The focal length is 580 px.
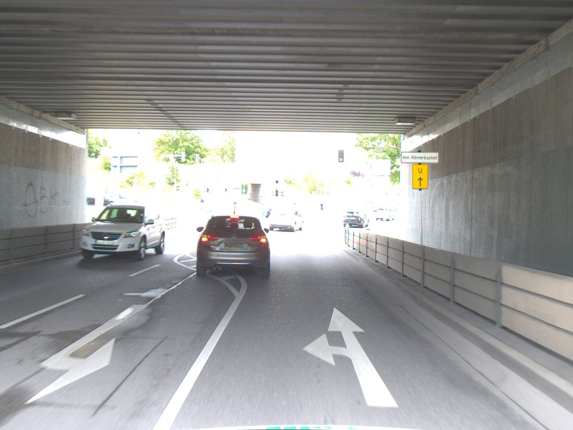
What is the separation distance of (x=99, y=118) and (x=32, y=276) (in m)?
10.9

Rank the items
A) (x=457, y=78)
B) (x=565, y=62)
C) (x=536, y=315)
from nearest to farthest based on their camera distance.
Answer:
(x=536, y=315) < (x=565, y=62) < (x=457, y=78)

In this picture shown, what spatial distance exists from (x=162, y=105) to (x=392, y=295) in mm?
11764

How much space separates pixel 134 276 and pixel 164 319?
18.0ft

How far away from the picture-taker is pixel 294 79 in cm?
1561

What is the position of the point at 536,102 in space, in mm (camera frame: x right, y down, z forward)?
(5227, -2245, 12135)

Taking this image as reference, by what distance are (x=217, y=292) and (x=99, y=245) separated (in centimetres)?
747

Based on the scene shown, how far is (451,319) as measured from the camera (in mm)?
8373

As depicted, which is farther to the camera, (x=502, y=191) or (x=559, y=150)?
(x=502, y=191)

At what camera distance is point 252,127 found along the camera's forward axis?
2450 cm

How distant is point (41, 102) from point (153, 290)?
1143 centimetres

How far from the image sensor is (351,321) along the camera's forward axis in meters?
8.38

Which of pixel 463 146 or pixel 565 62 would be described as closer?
pixel 565 62

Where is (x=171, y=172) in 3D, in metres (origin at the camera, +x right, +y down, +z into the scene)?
(-15.03, -5.35, 75.35)

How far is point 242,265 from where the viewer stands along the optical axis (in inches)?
507

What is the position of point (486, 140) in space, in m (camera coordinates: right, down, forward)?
(5.26, -1.87, 15.24)

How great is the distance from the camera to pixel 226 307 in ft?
31.1

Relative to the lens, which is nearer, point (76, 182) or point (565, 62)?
point (565, 62)

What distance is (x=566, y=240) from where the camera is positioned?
35.0 feet

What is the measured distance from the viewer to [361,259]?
1909 cm

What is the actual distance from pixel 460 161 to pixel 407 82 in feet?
10.2

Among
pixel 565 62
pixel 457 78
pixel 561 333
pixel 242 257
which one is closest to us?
pixel 561 333

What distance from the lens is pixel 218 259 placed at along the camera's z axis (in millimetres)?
12833
